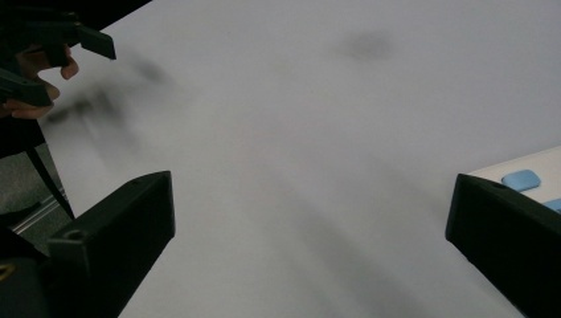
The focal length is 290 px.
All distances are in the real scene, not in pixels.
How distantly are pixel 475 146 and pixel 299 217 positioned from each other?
0.148m

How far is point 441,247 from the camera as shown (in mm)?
190

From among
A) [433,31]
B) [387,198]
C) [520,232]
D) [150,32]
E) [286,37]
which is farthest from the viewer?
[150,32]

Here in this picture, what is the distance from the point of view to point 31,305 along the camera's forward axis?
0.154ft

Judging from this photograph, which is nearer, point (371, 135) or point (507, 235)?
point (507, 235)

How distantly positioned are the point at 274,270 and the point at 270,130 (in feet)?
0.435

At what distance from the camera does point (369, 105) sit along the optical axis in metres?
0.271

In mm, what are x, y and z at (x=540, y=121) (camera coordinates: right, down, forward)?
(201, -29, 221)

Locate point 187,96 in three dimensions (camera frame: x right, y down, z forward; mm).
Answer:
(-112, -75, 346)

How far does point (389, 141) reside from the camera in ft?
0.802

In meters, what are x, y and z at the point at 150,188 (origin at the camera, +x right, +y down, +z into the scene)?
(-0.036, 0.008, 0.079)

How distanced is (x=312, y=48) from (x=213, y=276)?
26.5cm

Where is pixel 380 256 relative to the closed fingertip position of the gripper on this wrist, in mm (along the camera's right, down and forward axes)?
(60, 60, 84)

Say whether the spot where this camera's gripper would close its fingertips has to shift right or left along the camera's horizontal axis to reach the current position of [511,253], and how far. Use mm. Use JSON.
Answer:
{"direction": "right", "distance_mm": 48}

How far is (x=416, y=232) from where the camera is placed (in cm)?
19.9

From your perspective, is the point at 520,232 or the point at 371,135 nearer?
the point at 520,232

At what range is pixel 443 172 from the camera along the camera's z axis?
0.217 m

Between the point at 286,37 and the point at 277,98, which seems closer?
the point at 277,98

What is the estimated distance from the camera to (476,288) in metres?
0.173

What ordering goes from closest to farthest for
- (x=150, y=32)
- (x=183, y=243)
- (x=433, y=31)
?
(x=183, y=243), (x=433, y=31), (x=150, y=32)

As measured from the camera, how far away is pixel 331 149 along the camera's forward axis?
25.5 cm

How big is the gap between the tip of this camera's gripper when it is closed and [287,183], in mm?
135

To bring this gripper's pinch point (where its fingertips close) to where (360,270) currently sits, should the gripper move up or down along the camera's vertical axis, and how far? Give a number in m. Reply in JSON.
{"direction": "down", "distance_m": 0.070}

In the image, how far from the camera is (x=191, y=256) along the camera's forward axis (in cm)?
23.1

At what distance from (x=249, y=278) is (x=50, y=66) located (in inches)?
13.35

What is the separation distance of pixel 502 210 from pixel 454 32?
0.971 ft

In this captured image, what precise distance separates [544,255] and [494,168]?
0.480ft
